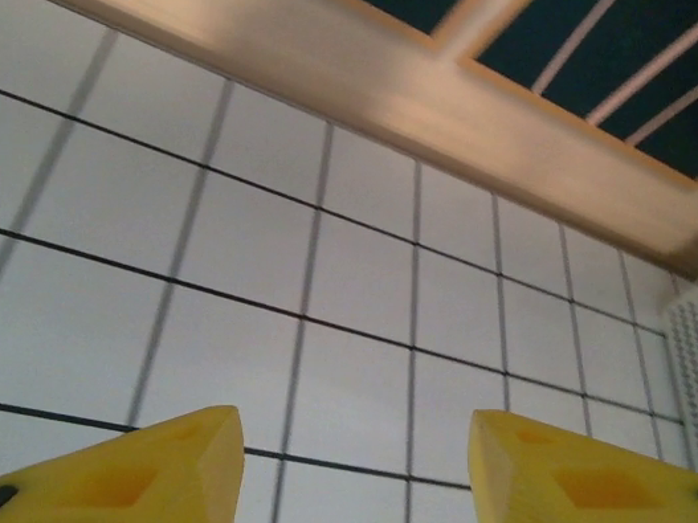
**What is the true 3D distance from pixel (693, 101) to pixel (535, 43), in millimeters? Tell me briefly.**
Straight-line distance, pixel (693, 101) to pixel (535, 43): 167 mm.

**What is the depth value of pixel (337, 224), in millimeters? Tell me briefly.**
The range from the camera to pixel (337, 224) is 448 mm.

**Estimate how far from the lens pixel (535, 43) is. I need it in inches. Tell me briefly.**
The distance from the camera to pixel (535, 43) is 16.9 in.

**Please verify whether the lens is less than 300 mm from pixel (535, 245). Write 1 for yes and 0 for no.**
0

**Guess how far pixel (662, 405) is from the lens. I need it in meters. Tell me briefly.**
From the lens, pixel (662, 405) is about 0.562 m away.

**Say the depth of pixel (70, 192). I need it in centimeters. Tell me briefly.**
Pixel (70, 192) lies at roughly 35.1 cm from the camera.

